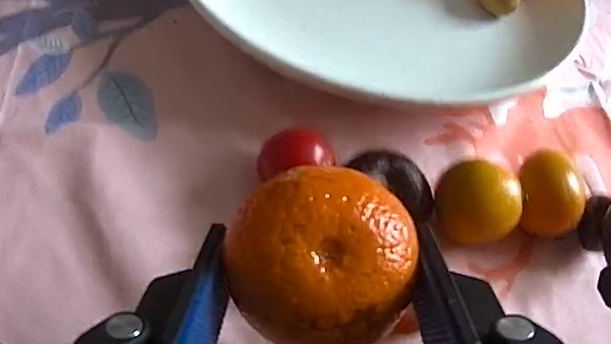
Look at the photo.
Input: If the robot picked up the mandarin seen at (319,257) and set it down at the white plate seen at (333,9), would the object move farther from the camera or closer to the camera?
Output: farther
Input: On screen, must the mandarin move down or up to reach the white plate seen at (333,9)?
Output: up
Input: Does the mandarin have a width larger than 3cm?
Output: yes
